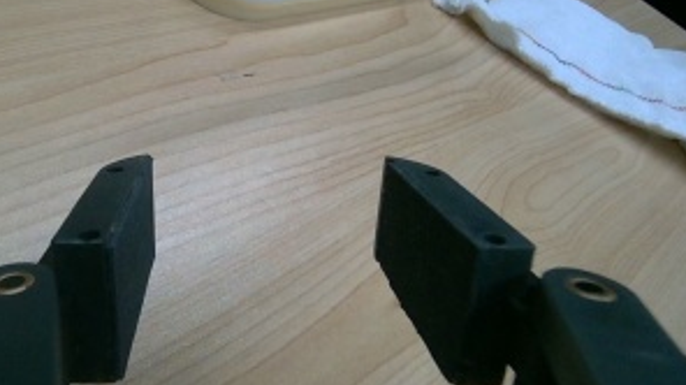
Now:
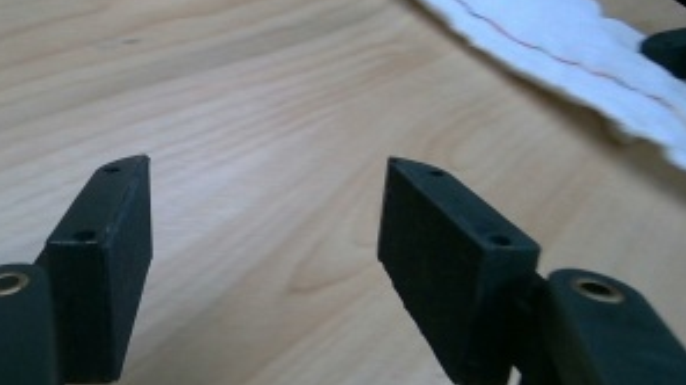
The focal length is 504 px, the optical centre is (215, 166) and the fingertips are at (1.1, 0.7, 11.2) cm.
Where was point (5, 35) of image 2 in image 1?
[146, 63]
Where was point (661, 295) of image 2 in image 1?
out of view
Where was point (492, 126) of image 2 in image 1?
[567, 172]
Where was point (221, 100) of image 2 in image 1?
[326, 133]
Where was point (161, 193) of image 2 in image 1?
[277, 211]
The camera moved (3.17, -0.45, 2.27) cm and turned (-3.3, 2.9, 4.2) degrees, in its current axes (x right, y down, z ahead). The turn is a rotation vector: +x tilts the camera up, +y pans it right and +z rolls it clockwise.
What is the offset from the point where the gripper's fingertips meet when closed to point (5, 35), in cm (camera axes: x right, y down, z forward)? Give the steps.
Same point in image 1: (146, 63)
Lens distortion: small
Without the rotation = (146, 63) rotated by (3.3, -2.9, -4.2) degrees = (110, 38)
Disparity in x = 110 - 5 = 105 px
Pixels from centre = 110 - 215 = -105 px
Depth = (focal length * move right - pixels from centre * move ahead) / disparity = (504 * 3.17 - (-105) * 2.27) / 105 = (1597.68 - (-238.35)) / 105 = 1836.03 / 105 = 17.5 cm
Right of the camera = (x - centre x) * depth / focal length = (5 - 215) * 17.5 / 504 = -7.3 cm
Down from the camera = (y - centre y) * depth / focal length = (35 - 166) * 17.5 / 504 = -4.5 cm
From the fingertips = (right, down, depth) - fingertips = (-7.3, -4.5, 17.5) - (1.1, 0.7, 11.2) = (-8.4, -5.2, 6.3) cm
Would closing now pinch that exact spot? no
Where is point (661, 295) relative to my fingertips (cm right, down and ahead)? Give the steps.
Same point in image 1: out of view, so can't triangulate
Estimated depth: about 19.4 cm
Right of the camera: about 17.4 cm
Down from the camera: about 5.0 cm
From the fingertips = (right, down, depth) - fingertips = (17.4, 5.0, 19.4) - (1.1, 0.7, 11.2) = (16.3, 4.3, 8.2) cm
Would closing now pinch that exact spot? no
